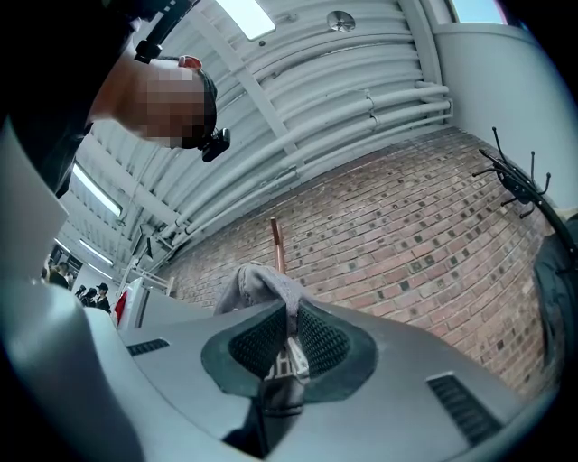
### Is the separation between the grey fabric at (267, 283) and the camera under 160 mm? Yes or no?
Yes.

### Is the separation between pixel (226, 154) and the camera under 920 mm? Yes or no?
No.

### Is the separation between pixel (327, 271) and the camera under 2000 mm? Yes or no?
Yes.

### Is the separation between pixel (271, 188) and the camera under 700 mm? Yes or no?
No.

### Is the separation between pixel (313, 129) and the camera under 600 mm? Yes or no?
No.

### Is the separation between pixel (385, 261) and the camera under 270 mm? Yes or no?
No.

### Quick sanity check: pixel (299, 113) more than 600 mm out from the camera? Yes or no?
Yes.

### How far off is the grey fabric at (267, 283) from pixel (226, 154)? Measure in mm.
~1638 mm

